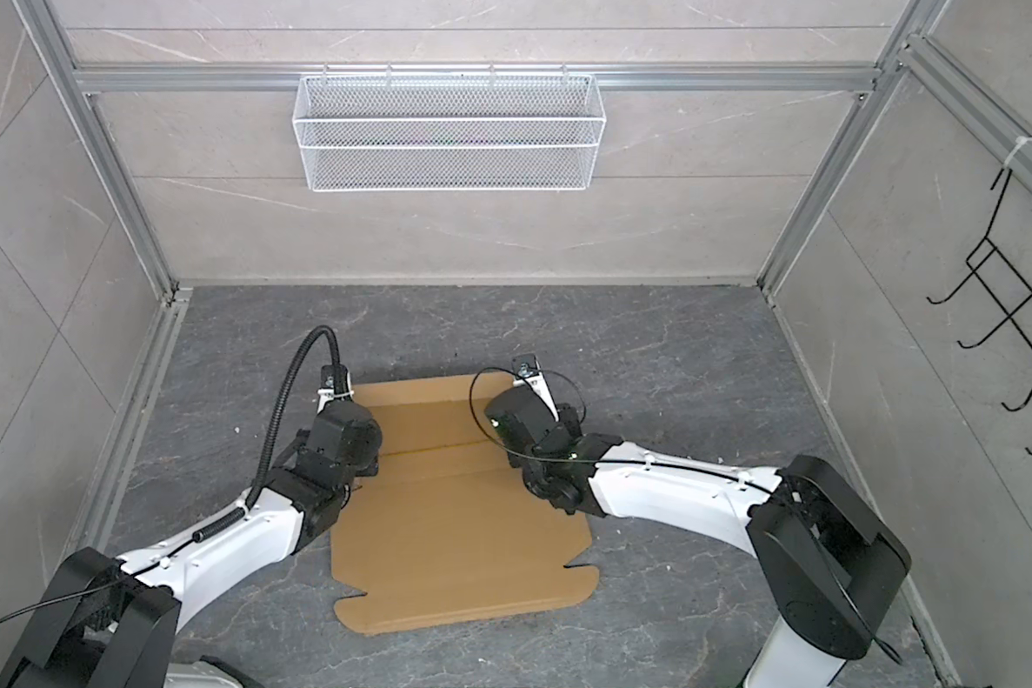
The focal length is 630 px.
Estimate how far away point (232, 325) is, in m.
1.172
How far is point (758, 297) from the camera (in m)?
1.264
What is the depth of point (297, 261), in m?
1.248
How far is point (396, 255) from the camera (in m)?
1.224
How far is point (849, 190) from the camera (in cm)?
106.0
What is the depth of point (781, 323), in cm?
124.6
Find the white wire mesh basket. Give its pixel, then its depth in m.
(389, 130), 0.919 m
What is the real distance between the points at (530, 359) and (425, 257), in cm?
48.2
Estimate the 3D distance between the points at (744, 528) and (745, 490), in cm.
4.6
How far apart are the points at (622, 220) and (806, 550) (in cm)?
79.2
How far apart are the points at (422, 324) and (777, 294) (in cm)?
72.4
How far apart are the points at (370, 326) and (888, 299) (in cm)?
84.4
